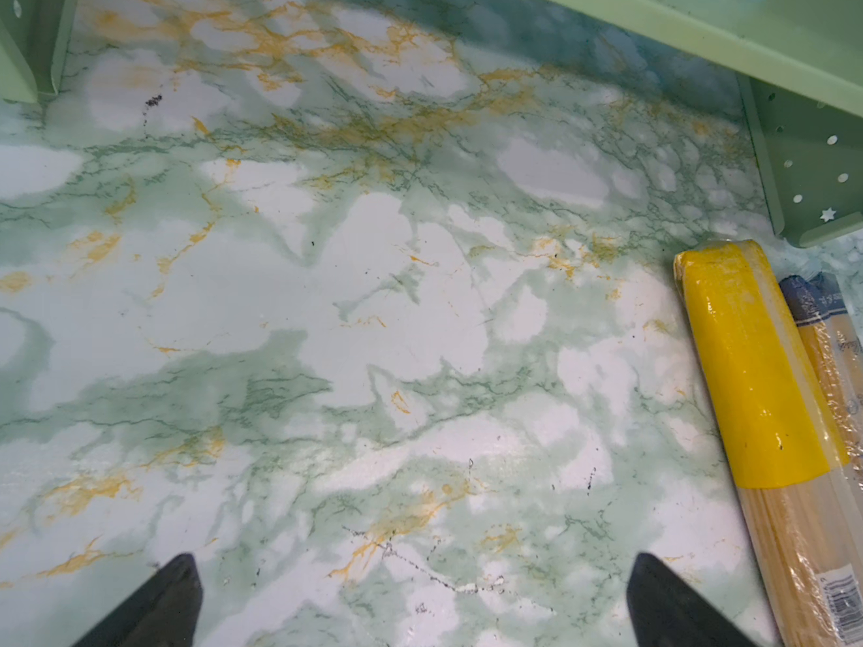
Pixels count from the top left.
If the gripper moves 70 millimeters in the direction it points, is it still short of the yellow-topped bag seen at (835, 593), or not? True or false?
True.
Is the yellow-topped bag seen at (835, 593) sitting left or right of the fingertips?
Right.
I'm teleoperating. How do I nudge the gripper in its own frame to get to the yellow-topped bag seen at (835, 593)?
237 millimeters to the right, then 149 millimeters down, then 91 millimeters forward.
